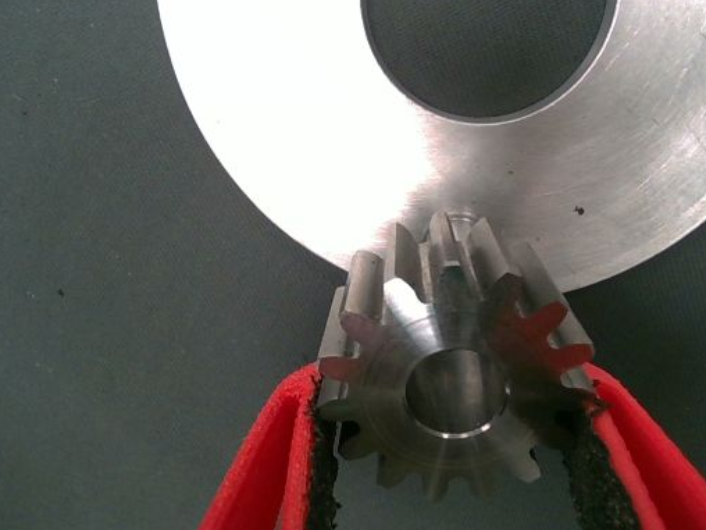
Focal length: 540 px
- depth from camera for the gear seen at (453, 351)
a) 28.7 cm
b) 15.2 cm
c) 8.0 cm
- c
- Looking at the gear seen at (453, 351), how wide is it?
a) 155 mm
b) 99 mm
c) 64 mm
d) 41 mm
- d
